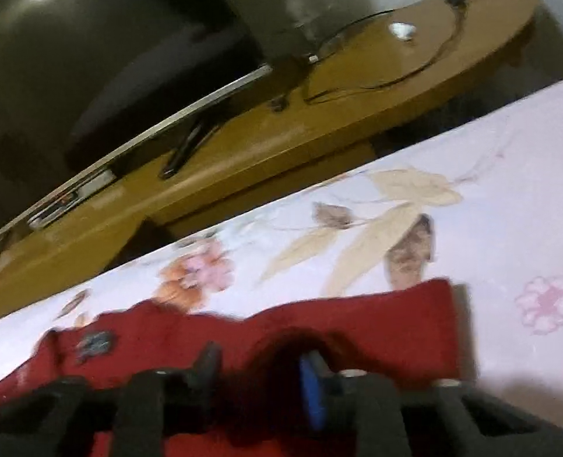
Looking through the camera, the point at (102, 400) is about 8 centimeters away.
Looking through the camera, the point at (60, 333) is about 31 centimeters away.
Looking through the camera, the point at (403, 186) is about 24 centimeters away.
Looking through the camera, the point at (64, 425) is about 7 centimeters away.
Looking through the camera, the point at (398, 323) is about 16 centimeters away.
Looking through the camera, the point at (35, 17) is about 60 centimeters away.
